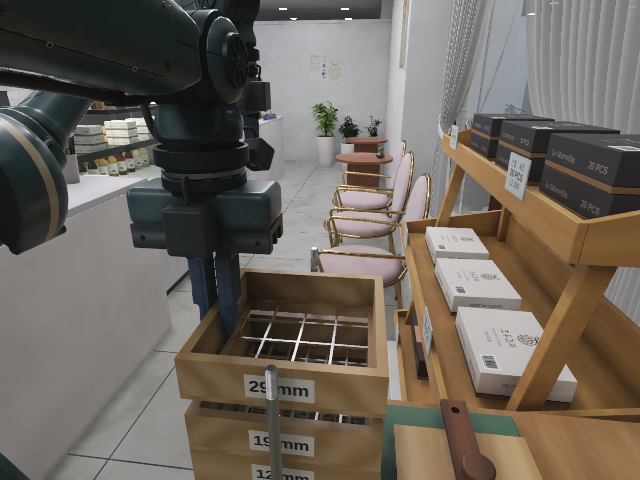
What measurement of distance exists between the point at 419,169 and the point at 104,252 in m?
2.48

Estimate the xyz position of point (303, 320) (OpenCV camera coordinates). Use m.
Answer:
(-0.016, 0.079, 0.376)

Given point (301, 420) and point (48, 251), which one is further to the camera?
point (48, 251)

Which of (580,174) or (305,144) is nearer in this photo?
(580,174)

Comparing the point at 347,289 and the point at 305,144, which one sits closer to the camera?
the point at 347,289

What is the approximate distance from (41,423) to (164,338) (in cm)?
78.5

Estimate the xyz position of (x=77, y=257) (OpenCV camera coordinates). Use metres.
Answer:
(-0.887, 0.064, 1.407)

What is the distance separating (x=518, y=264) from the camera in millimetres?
1155

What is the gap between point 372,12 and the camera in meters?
7.32

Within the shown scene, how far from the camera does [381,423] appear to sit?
0.28 m

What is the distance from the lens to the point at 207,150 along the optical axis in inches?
10.53

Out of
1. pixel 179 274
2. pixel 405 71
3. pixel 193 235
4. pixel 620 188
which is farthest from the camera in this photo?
pixel 405 71

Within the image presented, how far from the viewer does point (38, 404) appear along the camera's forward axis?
4.155 feet

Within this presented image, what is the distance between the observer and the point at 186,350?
0.28 metres

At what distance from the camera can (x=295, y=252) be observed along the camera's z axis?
3.13 meters

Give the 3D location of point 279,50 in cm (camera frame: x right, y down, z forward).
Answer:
(-67.8, -317.2, 644.0)

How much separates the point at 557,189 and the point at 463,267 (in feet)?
1.33

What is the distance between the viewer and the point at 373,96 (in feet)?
21.38

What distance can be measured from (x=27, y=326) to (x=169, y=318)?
913mm

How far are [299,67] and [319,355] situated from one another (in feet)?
22.30

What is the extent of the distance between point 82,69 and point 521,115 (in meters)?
1.18

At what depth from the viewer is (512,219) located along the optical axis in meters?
1.27

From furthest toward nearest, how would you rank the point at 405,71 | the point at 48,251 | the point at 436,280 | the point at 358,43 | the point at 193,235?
the point at 358,43 > the point at 405,71 > the point at 48,251 > the point at 436,280 > the point at 193,235
